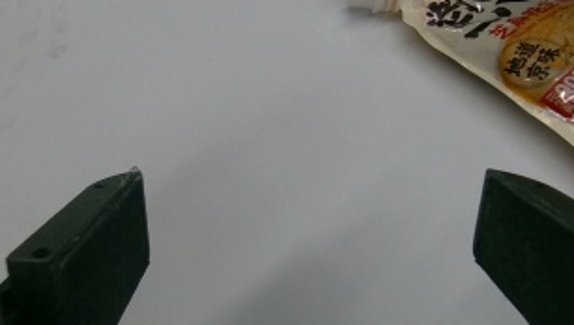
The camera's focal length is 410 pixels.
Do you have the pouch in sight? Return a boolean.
true
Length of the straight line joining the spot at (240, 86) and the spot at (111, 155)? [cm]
about 6.9 cm
